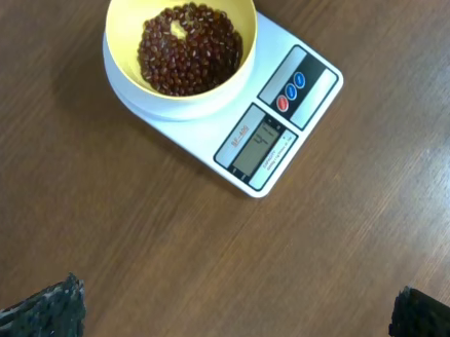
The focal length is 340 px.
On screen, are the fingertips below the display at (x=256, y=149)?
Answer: Yes.
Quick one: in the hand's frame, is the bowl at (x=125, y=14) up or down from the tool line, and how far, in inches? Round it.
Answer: You'd move 3 in up.
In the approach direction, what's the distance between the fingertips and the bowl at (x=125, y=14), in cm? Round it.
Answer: 24 cm along the approach axis.
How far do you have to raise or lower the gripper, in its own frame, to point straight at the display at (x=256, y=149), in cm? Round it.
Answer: Go 4 cm down.
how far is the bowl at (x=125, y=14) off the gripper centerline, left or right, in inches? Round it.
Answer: From here, 4 in to the left.
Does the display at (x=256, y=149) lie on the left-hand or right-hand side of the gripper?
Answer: Right!
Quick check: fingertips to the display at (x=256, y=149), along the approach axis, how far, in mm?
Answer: Roughly 231 mm.
